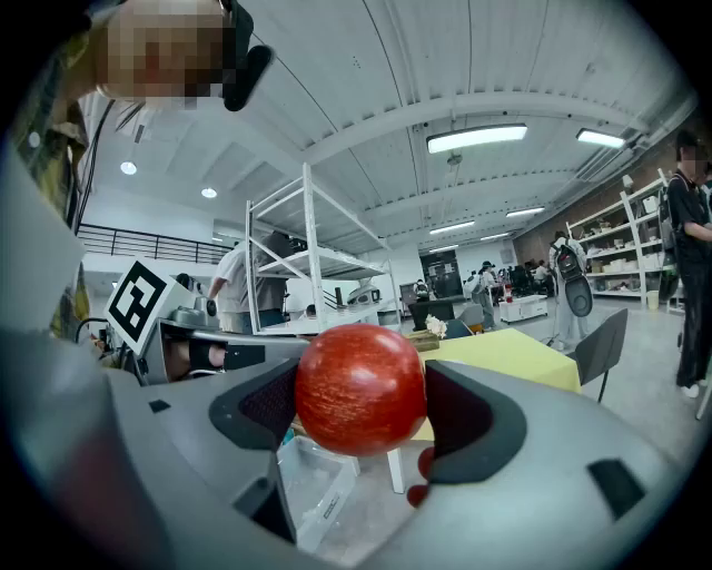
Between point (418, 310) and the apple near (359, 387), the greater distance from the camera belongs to point (418, 310).
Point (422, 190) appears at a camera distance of 2.9 meters.
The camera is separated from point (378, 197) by 3.0 meters.
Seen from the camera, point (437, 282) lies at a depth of 5.4 meters.
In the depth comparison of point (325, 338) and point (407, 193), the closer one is point (325, 338).
